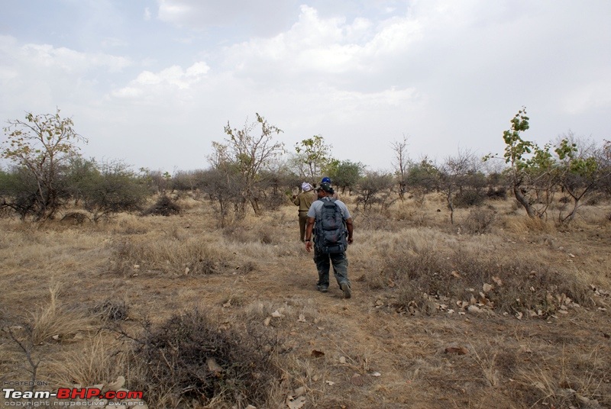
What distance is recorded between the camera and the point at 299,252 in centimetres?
802

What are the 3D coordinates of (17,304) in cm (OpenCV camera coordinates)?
(-371, 129, 479)

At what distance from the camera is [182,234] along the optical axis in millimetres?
10602

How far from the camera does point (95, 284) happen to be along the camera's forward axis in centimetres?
576

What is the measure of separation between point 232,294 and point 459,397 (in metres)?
3.18

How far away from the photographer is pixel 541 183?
1365 cm

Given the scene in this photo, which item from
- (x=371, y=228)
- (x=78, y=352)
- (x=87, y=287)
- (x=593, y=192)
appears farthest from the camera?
(x=593, y=192)

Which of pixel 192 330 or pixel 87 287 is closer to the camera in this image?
pixel 192 330

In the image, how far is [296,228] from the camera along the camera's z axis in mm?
12188

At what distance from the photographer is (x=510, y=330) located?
3.81 meters

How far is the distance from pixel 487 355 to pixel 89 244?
884 centimetres

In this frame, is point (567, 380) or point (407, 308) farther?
point (407, 308)

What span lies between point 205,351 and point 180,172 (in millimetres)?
34916

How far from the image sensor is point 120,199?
1443cm

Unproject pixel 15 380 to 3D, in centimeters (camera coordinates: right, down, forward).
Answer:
(-214, 130, 274)

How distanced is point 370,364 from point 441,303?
1802mm

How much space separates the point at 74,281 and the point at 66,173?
923 centimetres

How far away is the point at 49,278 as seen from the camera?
599cm

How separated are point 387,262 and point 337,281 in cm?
104

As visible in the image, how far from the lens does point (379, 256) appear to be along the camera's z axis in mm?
7500

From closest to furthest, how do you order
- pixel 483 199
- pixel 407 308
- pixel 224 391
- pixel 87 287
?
pixel 224 391 < pixel 407 308 < pixel 87 287 < pixel 483 199

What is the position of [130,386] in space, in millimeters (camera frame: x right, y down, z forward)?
(-1199, 1246, 2539)

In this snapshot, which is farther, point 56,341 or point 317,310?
point 317,310
